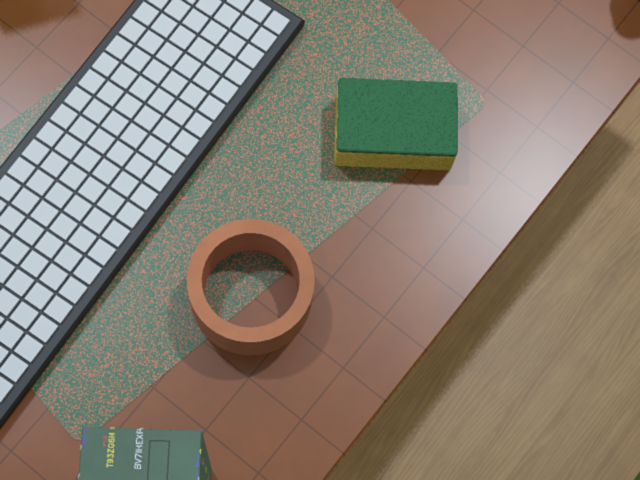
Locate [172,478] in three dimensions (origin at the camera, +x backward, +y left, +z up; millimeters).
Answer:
(-832, 92, -149)

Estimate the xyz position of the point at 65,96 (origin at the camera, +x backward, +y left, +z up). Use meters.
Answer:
(-1.106, 0.211, 0.119)

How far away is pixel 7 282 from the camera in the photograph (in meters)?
1.055

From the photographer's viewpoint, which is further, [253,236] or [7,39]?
[7,39]

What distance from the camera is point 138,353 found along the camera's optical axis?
1.060m

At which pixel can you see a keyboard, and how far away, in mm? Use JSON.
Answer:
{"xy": [118, 161], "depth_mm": 1088}

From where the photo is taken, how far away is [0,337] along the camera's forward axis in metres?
1.042

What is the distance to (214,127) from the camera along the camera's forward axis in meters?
1.104

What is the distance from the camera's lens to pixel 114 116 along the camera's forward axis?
43.30 inches

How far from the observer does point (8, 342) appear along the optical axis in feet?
3.415

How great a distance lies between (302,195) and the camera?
110.5 centimetres

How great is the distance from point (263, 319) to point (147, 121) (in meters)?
0.190

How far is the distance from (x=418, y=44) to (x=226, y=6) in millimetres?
168

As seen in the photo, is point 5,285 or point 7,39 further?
point 7,39

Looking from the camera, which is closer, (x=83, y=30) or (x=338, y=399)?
(x=338, y=399)

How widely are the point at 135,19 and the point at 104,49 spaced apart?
3.8 centimetres

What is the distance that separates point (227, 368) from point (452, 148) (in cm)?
25.4

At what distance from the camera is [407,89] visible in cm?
109.5
